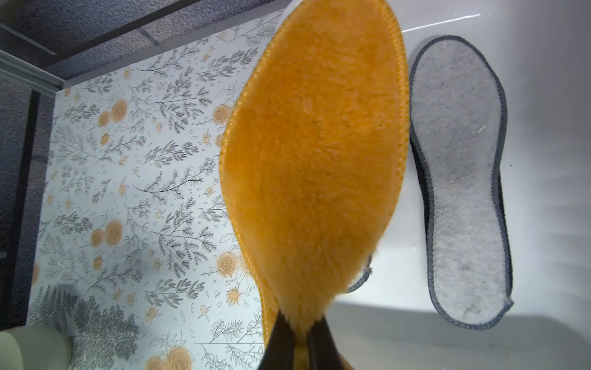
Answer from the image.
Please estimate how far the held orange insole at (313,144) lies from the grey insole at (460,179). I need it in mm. roughly 183mm
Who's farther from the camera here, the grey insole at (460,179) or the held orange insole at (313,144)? the grey insole
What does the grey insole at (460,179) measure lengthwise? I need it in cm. roughly 26.0cm
